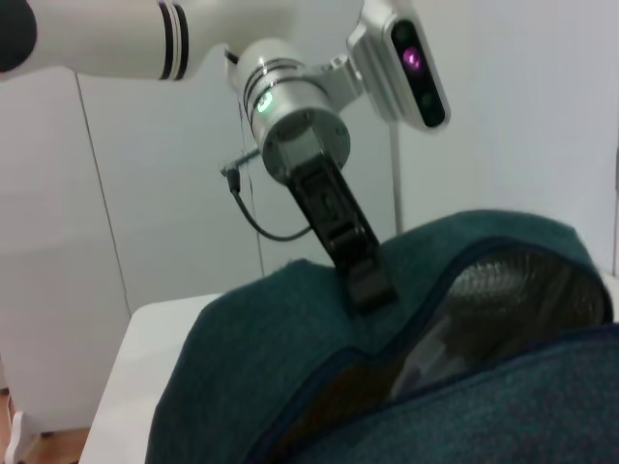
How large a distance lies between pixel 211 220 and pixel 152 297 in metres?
0.282

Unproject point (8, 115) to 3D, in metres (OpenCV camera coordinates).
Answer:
(-0.752, -0.291, 1.446)

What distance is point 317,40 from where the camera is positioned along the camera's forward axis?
1.404m

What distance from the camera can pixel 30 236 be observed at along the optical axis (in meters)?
1.554

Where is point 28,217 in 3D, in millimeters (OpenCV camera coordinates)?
(-746, -45, 1537)

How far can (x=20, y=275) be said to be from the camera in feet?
5.213

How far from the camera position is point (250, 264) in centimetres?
162.5

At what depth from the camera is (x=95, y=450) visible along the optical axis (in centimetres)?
49.0

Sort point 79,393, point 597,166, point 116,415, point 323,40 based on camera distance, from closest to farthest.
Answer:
point 116,415 → point 597,166 → point 323,40 → point 79,393

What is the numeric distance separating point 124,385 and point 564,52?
64.7 cm

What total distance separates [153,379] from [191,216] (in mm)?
1002

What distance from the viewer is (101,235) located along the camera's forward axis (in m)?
1.563

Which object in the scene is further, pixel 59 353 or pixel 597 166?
pixel 59 353

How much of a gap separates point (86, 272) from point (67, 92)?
476mm

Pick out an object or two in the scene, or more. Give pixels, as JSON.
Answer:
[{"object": "bag", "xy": [289, 378]}]

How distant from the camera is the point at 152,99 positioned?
4.772 ft

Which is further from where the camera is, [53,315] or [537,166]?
[53,315]

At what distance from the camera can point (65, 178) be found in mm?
1507
